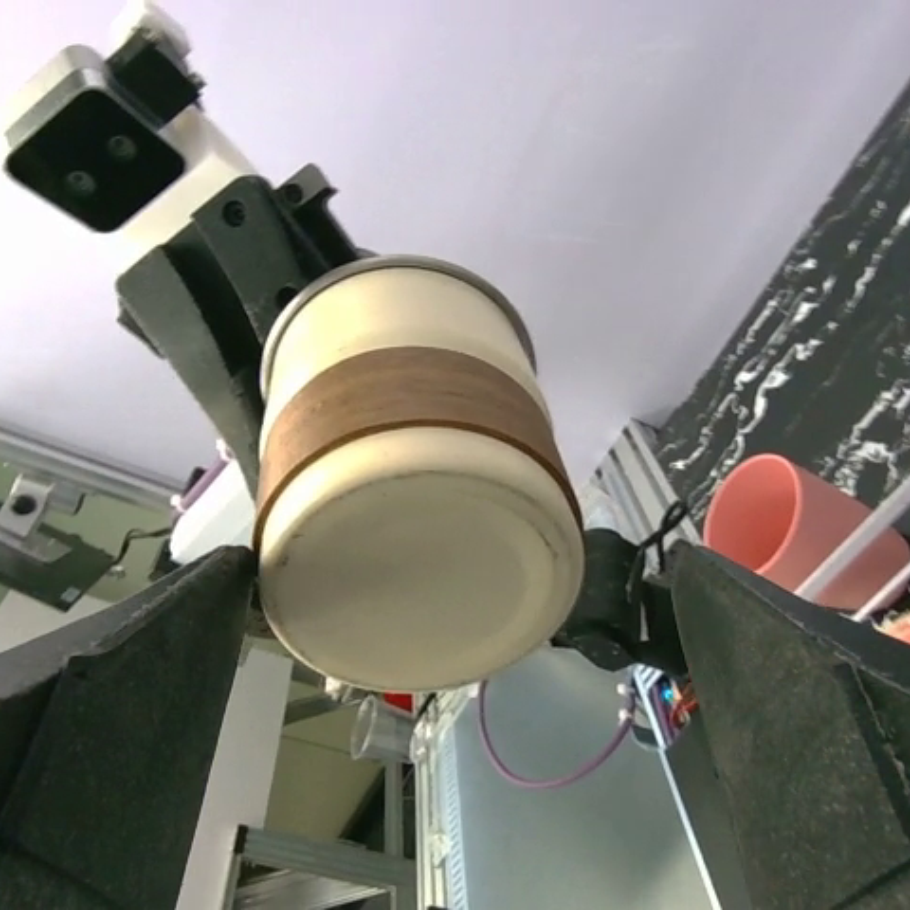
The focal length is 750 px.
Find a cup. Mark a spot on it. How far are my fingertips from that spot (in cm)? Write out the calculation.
Where the fingertips would meet: at (459, 560), depth: about 14.9 cm
Cup: at (419, 526), depth: about 13.2 cm
Ahead = object depth - fingertip depth = 13.2 - 14.9 = -1.7 cm
Right of the fingertips: about -0.7 cm
Down from the fingertips: about -0.8 cm
Straight-line distance = sqrt(ahead^2 + right^2 + down^2) = sqrt((-1.7)^2 + (-0.7)^2 + (-0.8)^2) = 2.0 cm
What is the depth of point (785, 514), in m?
0.453
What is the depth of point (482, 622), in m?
0.148
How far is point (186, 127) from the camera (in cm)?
23.9
